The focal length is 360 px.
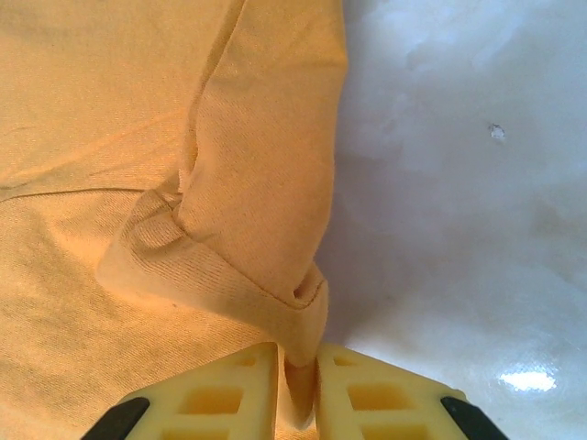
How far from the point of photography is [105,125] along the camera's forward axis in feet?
0.468

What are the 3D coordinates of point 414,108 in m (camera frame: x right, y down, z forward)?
(0.041, -0.039, 0.121)

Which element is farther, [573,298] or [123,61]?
[123,61]

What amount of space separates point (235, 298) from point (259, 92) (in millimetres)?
57

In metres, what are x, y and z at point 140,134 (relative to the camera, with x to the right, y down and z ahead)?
(-0.059, -0.034, 0.138)

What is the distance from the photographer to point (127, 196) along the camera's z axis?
139 millimetres

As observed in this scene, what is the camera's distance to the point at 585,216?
109mm

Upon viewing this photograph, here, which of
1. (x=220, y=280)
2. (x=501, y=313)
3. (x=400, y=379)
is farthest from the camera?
(x=501, y=313)

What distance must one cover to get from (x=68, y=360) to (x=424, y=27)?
0.181m

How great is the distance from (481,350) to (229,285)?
86 mm

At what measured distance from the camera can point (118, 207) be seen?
139 mm

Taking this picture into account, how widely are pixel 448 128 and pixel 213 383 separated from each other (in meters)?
0.103

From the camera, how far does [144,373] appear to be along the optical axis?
0.434 feet

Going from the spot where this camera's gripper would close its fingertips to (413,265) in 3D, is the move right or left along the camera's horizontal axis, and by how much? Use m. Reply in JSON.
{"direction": "right", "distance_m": 0.040}

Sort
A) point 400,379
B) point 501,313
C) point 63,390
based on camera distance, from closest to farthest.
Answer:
point 400,379, point 501,313, point 63,390

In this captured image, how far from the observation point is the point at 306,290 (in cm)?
9.8

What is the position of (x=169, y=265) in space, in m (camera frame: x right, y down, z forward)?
(-0.035, 0.012, 0.102)

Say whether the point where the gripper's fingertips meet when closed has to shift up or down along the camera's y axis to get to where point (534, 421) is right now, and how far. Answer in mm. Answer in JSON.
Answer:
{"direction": "down", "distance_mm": 28}

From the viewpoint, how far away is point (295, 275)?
0.311 ft

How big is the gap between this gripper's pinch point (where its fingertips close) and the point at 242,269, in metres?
0.027

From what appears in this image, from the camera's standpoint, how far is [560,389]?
112 mm

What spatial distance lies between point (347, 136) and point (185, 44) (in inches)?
2.73

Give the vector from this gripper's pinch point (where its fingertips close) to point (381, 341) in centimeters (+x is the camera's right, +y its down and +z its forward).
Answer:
(3.0, 0.6, 3.3)

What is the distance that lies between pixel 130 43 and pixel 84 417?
0.473 feet

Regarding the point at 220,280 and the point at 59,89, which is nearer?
the point at 220,280

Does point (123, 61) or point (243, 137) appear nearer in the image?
point (243, 137)

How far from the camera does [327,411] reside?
0.064 m
